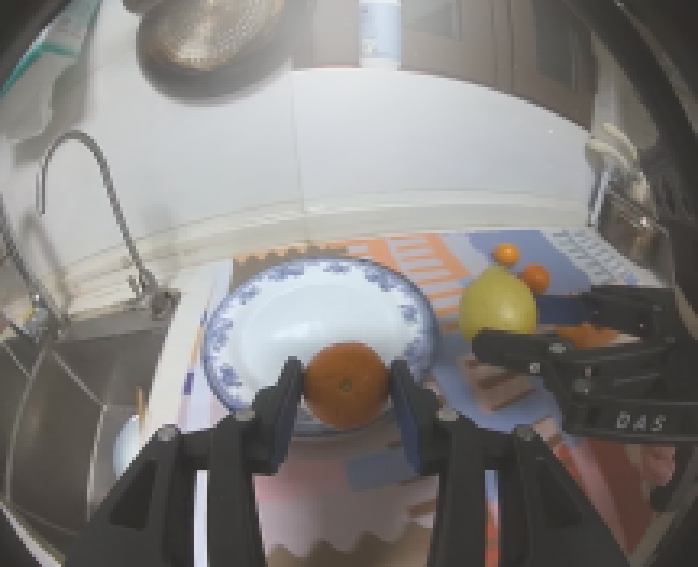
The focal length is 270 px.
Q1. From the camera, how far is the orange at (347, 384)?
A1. 10.3 cm

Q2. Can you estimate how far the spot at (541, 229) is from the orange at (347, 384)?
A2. 52.0 cm

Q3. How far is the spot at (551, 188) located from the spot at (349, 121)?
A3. 44.9 cm

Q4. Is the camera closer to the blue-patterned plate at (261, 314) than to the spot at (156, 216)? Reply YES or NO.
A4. YES

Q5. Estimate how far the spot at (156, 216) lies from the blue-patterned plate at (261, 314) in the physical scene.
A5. 24.0 cm

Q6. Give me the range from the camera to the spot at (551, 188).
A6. 41.2 cm

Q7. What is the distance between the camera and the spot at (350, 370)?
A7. 10.6 cm

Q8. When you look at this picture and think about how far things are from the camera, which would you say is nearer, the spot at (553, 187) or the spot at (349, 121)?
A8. The spot at (349, 121)

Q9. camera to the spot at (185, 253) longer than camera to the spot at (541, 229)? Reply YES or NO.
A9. NO

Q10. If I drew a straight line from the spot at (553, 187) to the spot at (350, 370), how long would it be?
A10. 59.8 cm

